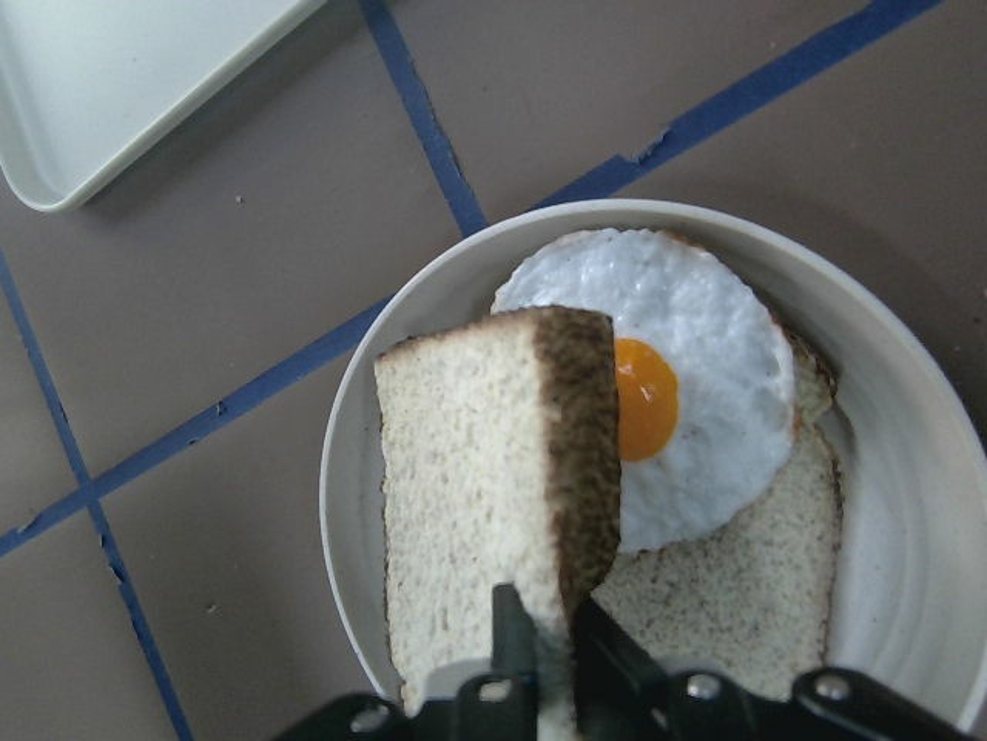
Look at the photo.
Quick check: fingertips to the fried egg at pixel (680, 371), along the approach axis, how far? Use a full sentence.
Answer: In the pointing direction, the distance still to close between the jaws and the fried egg at pixel (680, 371) is 3 cm.
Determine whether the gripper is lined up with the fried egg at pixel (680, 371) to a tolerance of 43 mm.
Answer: no
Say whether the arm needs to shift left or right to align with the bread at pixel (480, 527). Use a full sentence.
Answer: For alignment with the bread at pixel (480, 527), the direction of travel is left.
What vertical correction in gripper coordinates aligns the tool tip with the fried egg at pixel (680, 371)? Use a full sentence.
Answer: The up/down move of the end effector in its own frame that lines it up with the fried egg at pixel (680, 371) is 5 cm up.
